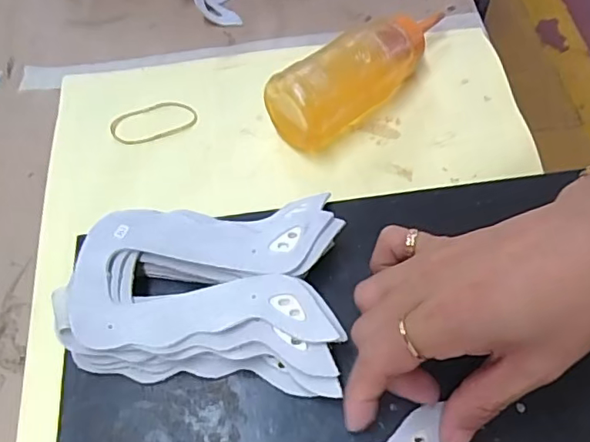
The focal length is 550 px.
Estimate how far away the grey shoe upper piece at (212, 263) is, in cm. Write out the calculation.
Edge pixels: (67, 297), (326, 198)
Physical size ≈ 13.7 cm
Size in the image = √((326 - 67)² + (297 - 198)²) = 277 px
Distance from the camera = focal length · physical size / size in the image = 550 · 13.7 / 277 = 27.2 cm
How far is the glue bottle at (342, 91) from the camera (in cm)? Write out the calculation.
Edge pixels: (269, 118), (443, 16)
Physical size ≈ 13.3 cm
Size in the image = √((443 - 269)² + (118 - 16)²) = 202 px
Distance from the camera = focal length · physical size / size in the image = 550 · 13.3 / 202 = 36.2 cm
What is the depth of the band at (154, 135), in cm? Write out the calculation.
Edge pixels: (111, 136), (195, 110)
Physical size ≈ 6.1 cm
Size in the image = √((195 - 111)² + (136 - 110)²) = 88 px
Distance from the camera = focal length · physical size / size in the image = 550 · 6.1 / 88 = 38.1 cm
